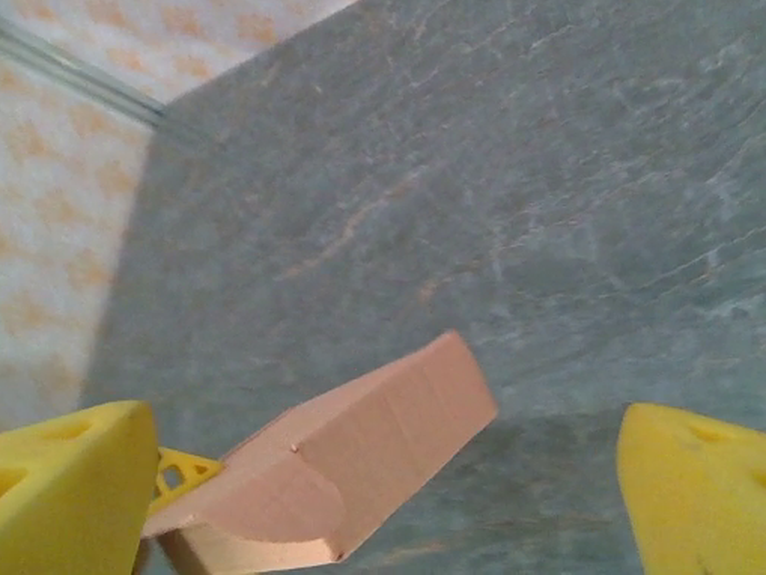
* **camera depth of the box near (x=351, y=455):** 0.211 m
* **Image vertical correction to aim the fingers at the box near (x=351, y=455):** down
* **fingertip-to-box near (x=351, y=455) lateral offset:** 0.013 m left
